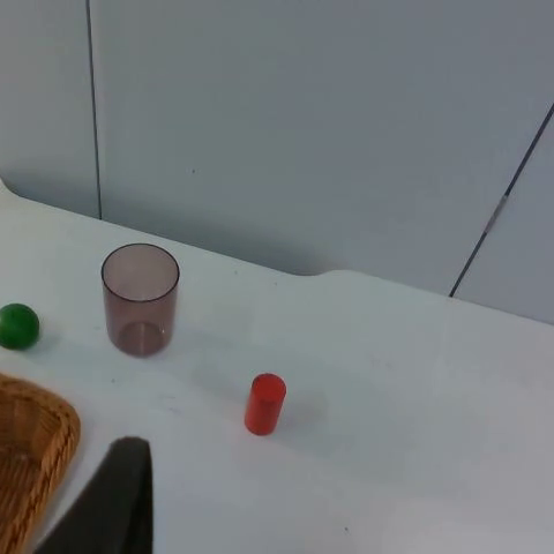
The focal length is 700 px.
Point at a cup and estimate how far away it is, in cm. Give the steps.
Pixel: (140, 271)
Edge pixels: (140, 244), (140, 356)
Span in pixels = 356 − 244 = 112 px
Actual span ≈ 10.9 cm
Depth = focal length × actual span / span in pixels = 700 × 10.9 / 112 = 68.1 cm
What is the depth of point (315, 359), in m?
0.695
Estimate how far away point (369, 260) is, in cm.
75.9
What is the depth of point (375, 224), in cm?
71.8
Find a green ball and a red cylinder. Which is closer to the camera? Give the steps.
Green ball: pixel (16, 328), depth ≈ 65.4 cm
Red cylinder: pixel (268, 392), depth ≈ 59.2 cm
Compare the depths: 59.2 < 65.4
Answer: red cylinder
